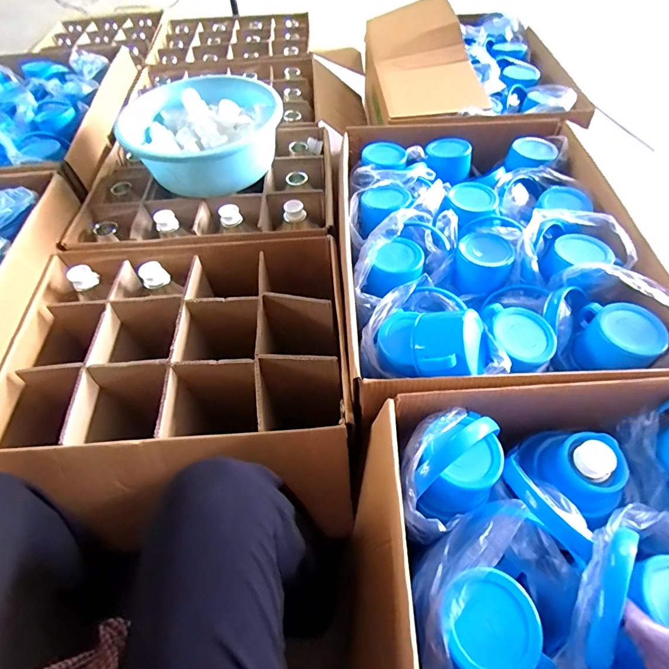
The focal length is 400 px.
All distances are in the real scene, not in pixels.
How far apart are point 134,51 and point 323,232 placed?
1.328 metres

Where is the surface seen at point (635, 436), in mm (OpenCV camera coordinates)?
(437, 149, 561)

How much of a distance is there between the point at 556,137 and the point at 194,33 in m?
1.368

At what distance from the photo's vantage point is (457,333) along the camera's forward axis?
54.9cm

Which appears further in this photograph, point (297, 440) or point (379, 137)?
point (379, 137)

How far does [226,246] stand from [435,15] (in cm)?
99.2

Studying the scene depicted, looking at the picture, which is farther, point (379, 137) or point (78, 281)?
point (379, 137)

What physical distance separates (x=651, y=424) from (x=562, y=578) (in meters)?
0.260

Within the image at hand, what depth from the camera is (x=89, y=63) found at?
1228mm

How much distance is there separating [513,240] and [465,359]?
340 mm

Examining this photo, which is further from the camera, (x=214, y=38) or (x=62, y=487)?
(x=214, y=38)

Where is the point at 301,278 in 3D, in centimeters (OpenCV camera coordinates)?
(-8.4, -14.2, 102.8)

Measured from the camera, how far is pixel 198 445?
597mm

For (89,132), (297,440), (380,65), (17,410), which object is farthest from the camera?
(380,65)

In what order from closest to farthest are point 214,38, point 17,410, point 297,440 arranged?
point 297,440, point 17,410, point 214,38

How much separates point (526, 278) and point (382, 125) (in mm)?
519

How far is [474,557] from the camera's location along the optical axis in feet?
1.429

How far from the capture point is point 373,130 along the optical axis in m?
0.942

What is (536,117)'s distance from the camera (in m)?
0.964

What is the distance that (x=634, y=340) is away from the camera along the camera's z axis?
0.587 meters

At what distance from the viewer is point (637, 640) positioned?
35.6cm

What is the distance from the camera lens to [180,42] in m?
1.535

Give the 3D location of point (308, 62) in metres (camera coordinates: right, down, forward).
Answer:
(-0.088, -0.927, 1.379)
